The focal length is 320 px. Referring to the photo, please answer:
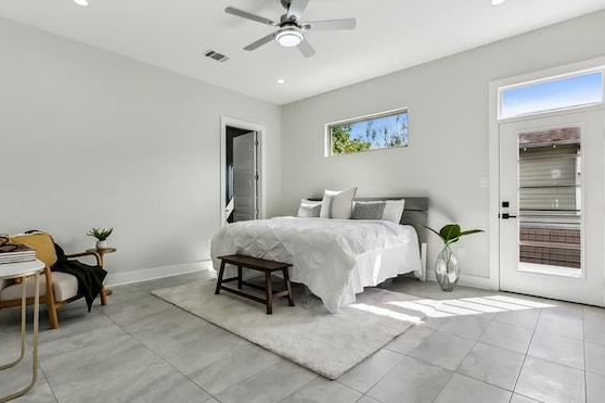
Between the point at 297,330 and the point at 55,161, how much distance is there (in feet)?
10.7

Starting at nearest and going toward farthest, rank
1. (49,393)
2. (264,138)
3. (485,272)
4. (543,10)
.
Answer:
(49,393) < (543,10) < (485,272) < (264,138)

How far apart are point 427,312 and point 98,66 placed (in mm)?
4666

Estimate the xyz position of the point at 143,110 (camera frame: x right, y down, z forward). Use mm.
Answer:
(-2163, -1237, 4239)

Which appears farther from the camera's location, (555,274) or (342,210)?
(342,210)

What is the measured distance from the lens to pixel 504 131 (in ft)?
12.4

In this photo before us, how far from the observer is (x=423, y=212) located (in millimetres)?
4339

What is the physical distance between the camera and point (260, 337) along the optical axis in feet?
8.07

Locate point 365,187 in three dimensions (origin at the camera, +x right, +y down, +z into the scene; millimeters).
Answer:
(992, -221, 5042)

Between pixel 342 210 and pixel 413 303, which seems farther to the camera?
pixel 342 210

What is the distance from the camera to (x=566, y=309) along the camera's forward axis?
10.5 feet

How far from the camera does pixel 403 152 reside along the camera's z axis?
15.2 feet

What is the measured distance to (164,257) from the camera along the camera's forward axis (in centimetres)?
444

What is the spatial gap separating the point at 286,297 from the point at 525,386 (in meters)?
2.17

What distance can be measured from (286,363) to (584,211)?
334 cm

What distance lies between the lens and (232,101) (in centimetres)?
536

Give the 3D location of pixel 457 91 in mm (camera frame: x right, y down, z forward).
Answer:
(1972, -1401, 4156)

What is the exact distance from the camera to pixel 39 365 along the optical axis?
2018mm

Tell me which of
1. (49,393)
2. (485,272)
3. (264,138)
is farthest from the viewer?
(264,138)

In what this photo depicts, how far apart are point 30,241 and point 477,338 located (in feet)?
13.3

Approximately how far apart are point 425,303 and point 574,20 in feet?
10.8

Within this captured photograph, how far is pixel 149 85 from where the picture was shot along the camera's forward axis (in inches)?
169

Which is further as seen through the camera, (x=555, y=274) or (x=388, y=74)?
(x=388, y=74)
